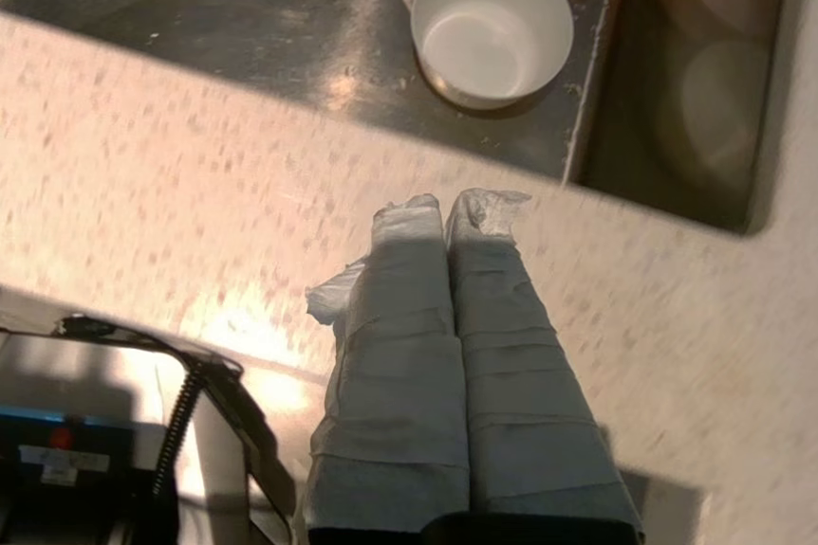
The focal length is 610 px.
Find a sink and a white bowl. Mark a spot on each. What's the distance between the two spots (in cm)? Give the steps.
Sink: pixel (228, 17), depth: about 49.4 cm
White bowl: pixel (491, 27), depth: about 49.8 cm
Gap across the image: about 21.4 cm
Depth gap = 49.8 - 49.4 = 0.4 cm
Straight-line distance = sqrt(gap across the image^2 + depth gap^2) = sqrt(21.4^2 + 0.4^2) = 21.4 cm
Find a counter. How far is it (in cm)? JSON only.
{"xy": [58, 151], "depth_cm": 22.5}
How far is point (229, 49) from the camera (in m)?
0.486
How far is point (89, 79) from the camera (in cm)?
23.1
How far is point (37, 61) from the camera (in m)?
0.230
